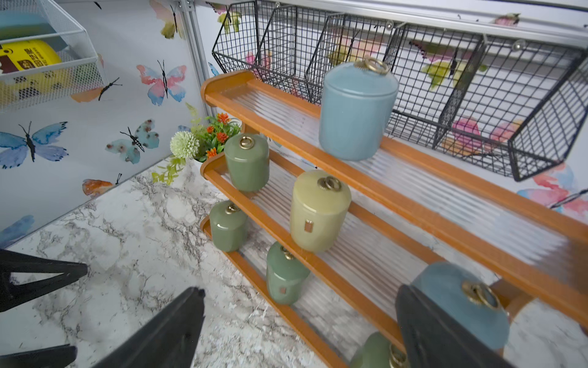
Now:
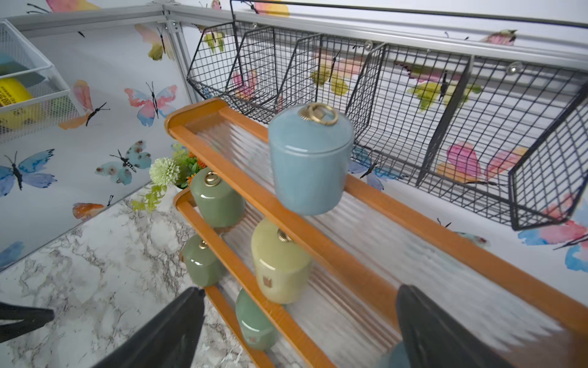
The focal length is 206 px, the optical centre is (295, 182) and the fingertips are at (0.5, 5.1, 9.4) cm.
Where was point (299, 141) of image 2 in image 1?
[356, 86]
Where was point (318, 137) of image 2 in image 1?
[373, 83]
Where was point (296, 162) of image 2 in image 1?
[353, 104]
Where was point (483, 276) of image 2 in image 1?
[504, 207]
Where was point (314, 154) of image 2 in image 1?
[369, 97]
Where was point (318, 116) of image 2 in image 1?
[374, 66]
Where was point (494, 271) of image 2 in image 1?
[512, 203]
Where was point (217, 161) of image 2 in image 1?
[259, 121]
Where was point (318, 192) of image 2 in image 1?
[369, 134]
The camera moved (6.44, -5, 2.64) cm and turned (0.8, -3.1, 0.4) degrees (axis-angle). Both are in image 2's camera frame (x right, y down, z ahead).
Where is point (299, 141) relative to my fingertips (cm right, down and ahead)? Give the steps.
Match in image 1: (356, 86)
Lens distortion: small
With the camera's turn undone = (356, 86) rotated by (-0.8, 3.1, -0.4) degrees = (367, 87)
Disparity in x = 367 − 299 = 68 px
Pixels from centre = 367 − 295 = 72 px
Depth = (focal length × move right − pixels from centre × move ahead) ÷ disparity = (206 × 6.44 − 72 × 2.64) ÷ 68 = (1326.64 − 190.08) ÷ 68 = 1136.56 ÷ 68 = 16.7 cm
Right of the camera ≈ 0.4 cm
Down from the camera ≈ -3.1 cm
From the fingertips = (right, down, depth) − fingertips = (0.4, -3.1, 16.7) − (0.5, 5.1, 9.4) = (-0.1, -8.2, 7.3) cm
Is that point where the fingertips would close? no
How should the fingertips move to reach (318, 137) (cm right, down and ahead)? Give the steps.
Match in image 1: (373, 83)
Lens distortion: small
With the camera's turn undone = (373, 83) rotated by (-0.8, 3.1, -0.4) degrees = (385, 84)
Disparity in x = 385 − 318 = 67 px
Pixels from centre = 385 − 295 = 90 px
Depth = (focal length × move right − pixels from centre × move ahead) ÷ disparity = (206 × 6.44 − 90 × 2.64) ÷ 67 = (1326.64 − 237.6) ÷ 67 = 1089.04 ÷ 67 = 16.3 cm
Right of the camera ≈ 1.8 cm
Down from the camera ≈ -3.4 cm
From the fingertips = (right, down, depth) − fingertips = (1.8, -3.4, 16.3) − (0.5, 5.1, 9.4) = (1.3, -8.5, 6.9) cm
Is that point where the fingertips would close? no
